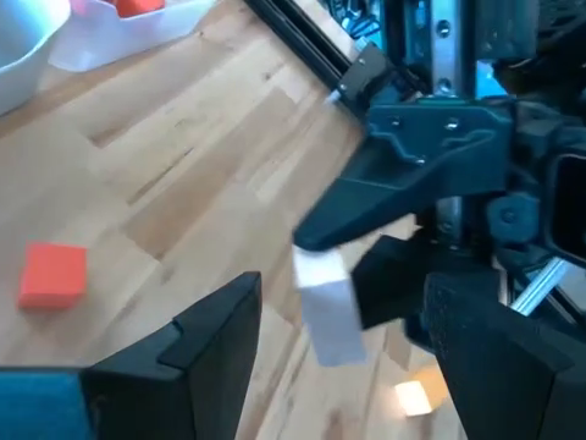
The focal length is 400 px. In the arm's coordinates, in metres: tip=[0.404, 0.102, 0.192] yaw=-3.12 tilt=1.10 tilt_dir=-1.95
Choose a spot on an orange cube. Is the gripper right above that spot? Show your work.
Orange cube: at (55, 270)
Where the gripper would land: (314, 311)
Offset right in the picture: about -0.068 m
Offset up in the picture: about 0.061 m
Picture right, in the arm's axes = (cos(yaw), sin(yaw)) = (cos(-3.12), sin(-3.12)) = (-1.000, -0.022)
Picture up, in the arm's axes = (-sin(yaw), cos(yaw)) = (0.022, -1.000)
Move = offset right * picture right + offset up * picture up = -0.068 * (-1.000, -0.022) + 0.061 * (0.022, -1.000) = (0.069, -0.060) m
New position = tip + move = (0.404, 0.102) + (0.069, -0.060) = (0.473, 0.042) m
Distance to move = sqrt(0.069^2 + (-0.060)^2) = 0.091 m
Lined up (within 0.02 m)? 0.091 >= 0.02, so no
